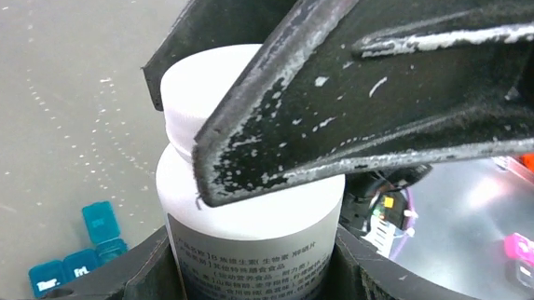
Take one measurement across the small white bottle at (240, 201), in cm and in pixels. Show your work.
True size ≈ 4.6 cm
Endpoints: (166, 221), (343, 176)
Apparent size = √((343 - 166)² + (221 - 176)²) = 183 px
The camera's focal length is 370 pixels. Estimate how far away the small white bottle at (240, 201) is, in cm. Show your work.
Distance = focal length × true size / apparent size = 370 × 4.6 / 183 = 9.3 cm
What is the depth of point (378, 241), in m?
0.50
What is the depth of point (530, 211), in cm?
63.9
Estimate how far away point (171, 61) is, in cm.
9.6
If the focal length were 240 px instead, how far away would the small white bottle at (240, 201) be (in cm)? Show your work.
Distance = focal length × true size / apparent size = 240 × 4.6 / 183 = 6.0 cm
